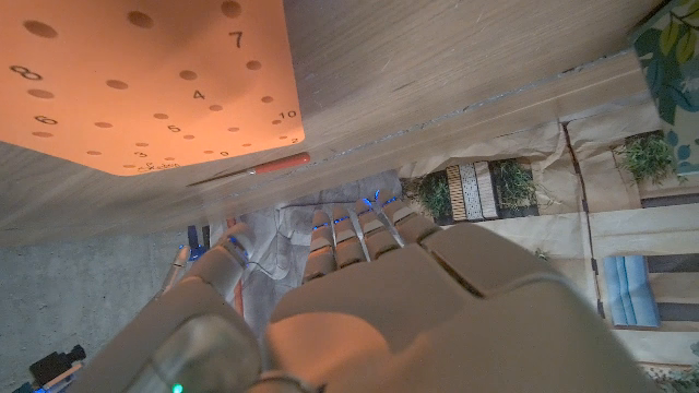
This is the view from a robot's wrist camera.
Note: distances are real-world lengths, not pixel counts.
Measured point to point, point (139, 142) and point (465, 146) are 22.9 in apart.
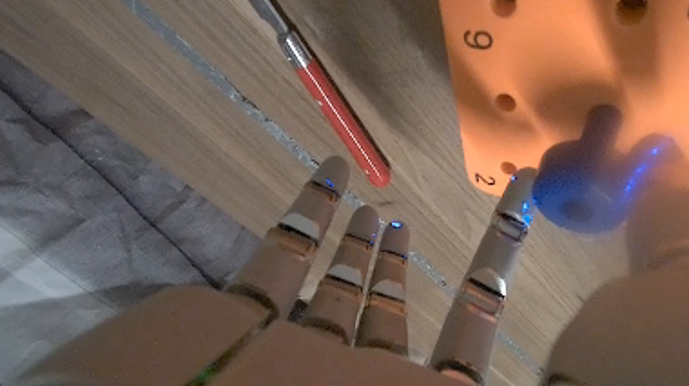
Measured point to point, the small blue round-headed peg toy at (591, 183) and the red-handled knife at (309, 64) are 6.1 in apart.
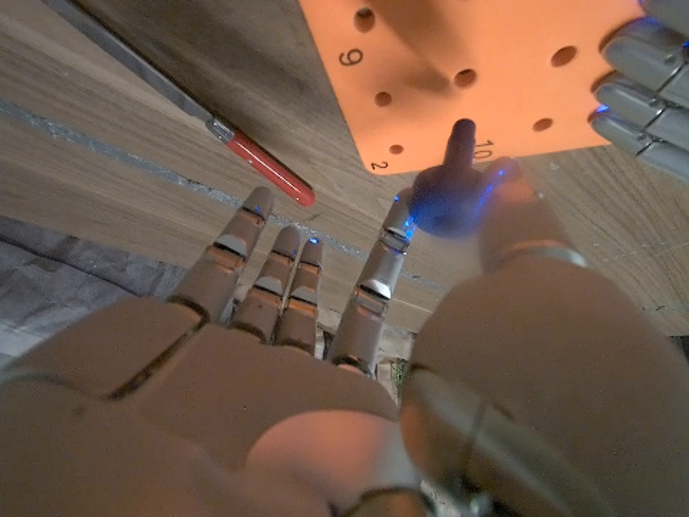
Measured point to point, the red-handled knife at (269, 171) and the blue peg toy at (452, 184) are 6.1 in apart.
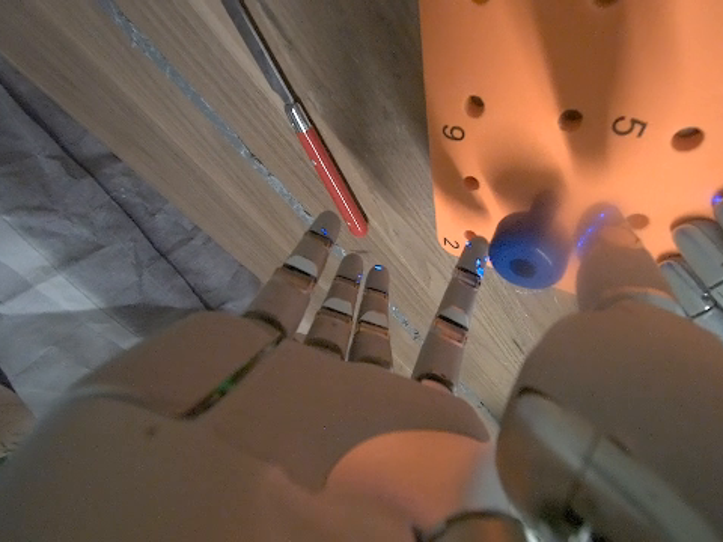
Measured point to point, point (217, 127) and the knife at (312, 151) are 4.1 in apart.
